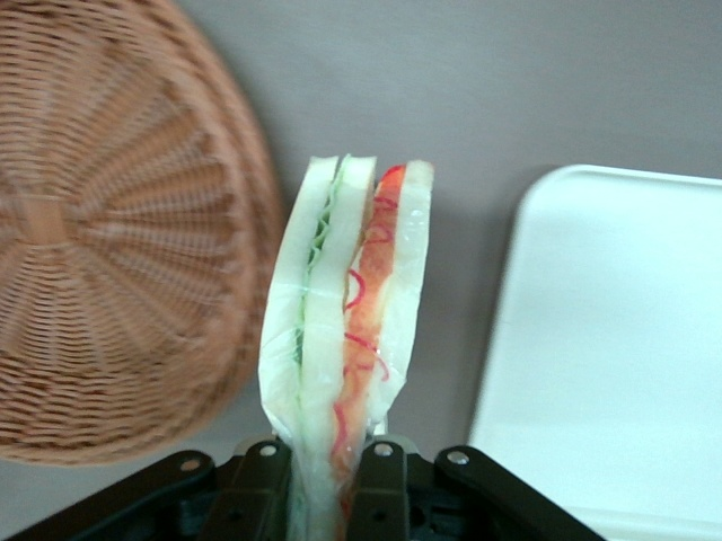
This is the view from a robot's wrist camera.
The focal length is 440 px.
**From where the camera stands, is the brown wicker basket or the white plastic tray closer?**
the brown wicker basket

